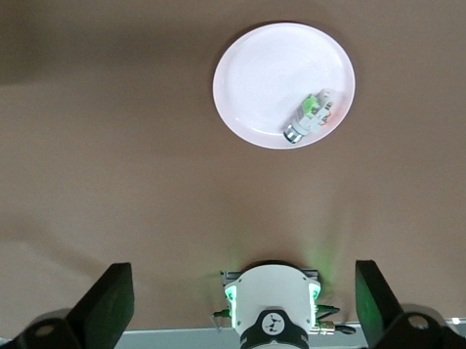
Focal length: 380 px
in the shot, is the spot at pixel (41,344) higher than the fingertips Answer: No.
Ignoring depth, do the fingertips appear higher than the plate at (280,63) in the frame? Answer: No.
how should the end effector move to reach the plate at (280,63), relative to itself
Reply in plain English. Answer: 30 millimeters to the right, 108 millimeters up and 338 millimeters forward in the gripper frame.
